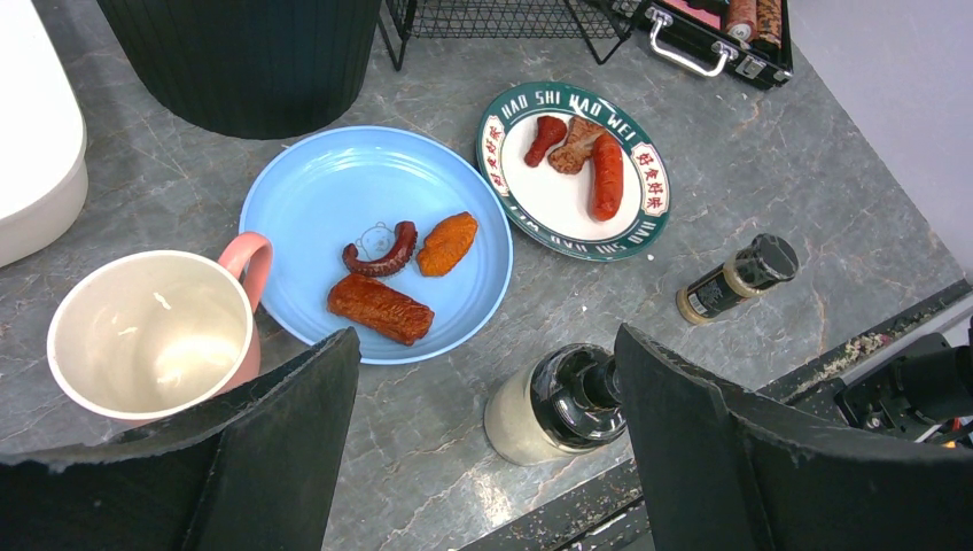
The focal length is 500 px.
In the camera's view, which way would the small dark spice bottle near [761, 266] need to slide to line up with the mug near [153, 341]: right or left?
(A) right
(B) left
B
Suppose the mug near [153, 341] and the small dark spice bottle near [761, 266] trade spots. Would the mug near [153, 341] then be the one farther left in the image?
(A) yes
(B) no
B
